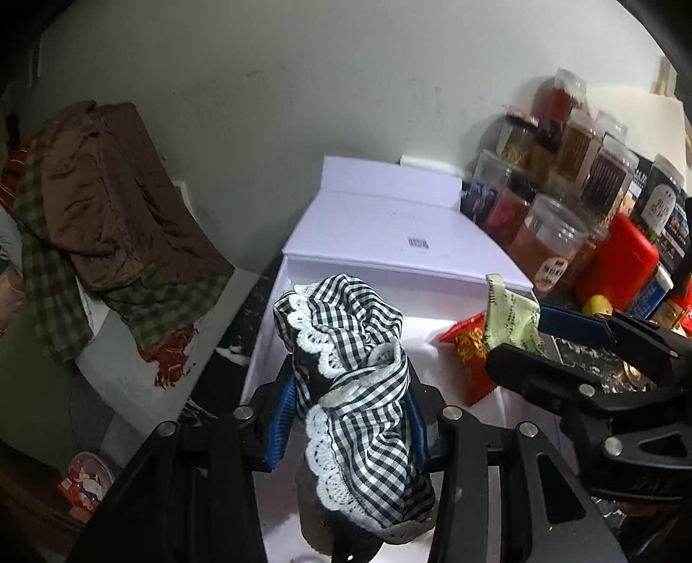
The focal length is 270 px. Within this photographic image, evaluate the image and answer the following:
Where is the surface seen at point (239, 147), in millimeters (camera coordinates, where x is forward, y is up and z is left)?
(480, 317, 229)

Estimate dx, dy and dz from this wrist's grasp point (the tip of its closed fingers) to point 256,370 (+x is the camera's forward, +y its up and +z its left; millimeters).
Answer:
(5, -7, 48)

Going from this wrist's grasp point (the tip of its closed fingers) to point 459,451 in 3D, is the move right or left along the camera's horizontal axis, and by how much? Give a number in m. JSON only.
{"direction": "right", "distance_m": 0.032}

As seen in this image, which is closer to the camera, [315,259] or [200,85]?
[315,259]

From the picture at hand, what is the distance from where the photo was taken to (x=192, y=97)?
39.6cm

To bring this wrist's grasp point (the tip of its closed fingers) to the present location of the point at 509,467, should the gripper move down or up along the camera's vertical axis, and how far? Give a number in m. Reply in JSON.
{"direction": "down", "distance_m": 0.018}

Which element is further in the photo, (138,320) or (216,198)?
(216,198)

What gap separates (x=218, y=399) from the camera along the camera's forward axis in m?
0.171

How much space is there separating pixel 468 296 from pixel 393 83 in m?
0.369

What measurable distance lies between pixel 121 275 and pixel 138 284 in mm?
52

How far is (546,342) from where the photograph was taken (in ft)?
0.559

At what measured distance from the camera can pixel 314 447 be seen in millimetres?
70

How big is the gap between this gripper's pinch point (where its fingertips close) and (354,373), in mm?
45

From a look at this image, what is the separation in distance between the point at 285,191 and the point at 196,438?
55.6cm

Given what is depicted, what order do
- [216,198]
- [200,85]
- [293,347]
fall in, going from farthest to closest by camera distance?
[216,198]
[200,85]
[293,347]

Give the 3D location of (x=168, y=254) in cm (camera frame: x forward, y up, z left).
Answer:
(54.0, 9.5, 43.3)

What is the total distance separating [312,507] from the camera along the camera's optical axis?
0.062 metres

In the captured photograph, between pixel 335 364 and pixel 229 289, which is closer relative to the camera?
pixel 335 364

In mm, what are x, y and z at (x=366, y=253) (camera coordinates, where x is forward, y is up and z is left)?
(206, 31, -17)

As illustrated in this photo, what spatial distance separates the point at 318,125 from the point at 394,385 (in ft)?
1.581

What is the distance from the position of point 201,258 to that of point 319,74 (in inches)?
20.01

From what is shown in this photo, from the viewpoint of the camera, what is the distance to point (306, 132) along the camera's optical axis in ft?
1.428

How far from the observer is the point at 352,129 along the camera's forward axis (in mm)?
413

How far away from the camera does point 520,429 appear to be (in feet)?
0.204

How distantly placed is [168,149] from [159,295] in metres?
0.380

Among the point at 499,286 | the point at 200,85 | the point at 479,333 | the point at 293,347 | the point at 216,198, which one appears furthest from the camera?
the point at 216,198

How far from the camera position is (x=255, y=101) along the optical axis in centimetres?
39.9
